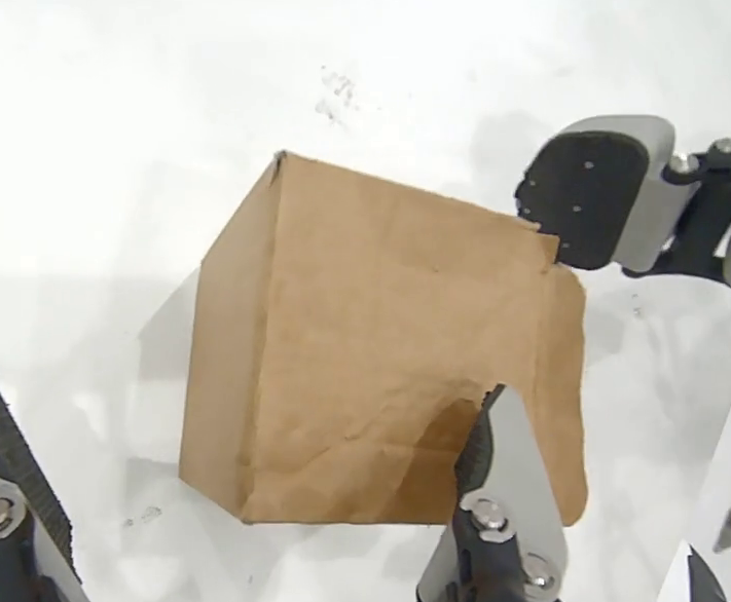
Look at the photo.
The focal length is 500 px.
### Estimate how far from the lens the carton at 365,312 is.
4.6 in

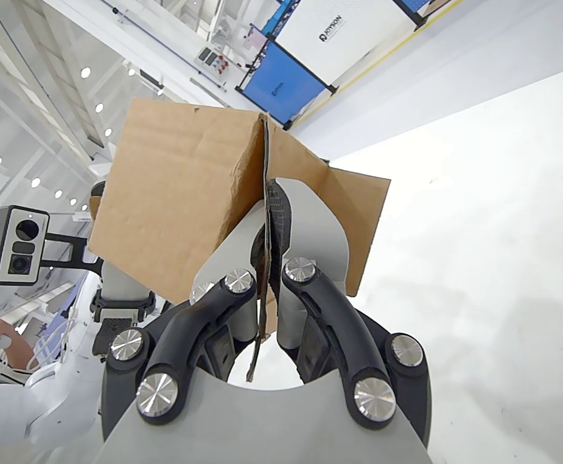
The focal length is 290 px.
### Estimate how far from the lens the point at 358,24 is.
110.0 in

